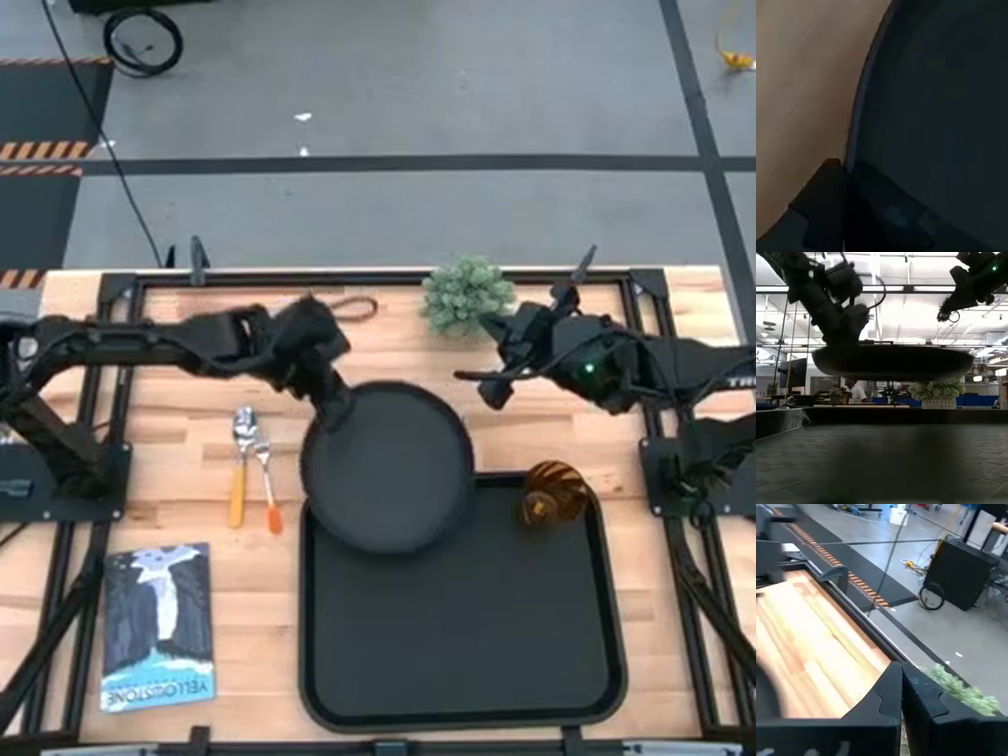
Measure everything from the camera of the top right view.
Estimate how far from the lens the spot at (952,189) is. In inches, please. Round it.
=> Around 5 inches.
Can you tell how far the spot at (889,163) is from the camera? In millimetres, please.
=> Around 123 millimetres.
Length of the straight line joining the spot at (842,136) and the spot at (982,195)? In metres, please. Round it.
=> Around 0.09 metres.
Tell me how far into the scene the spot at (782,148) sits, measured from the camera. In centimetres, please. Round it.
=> Around 19 centimetres.
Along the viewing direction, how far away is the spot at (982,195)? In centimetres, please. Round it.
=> Around 14 centimetres.
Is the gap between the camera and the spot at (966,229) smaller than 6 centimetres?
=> No.
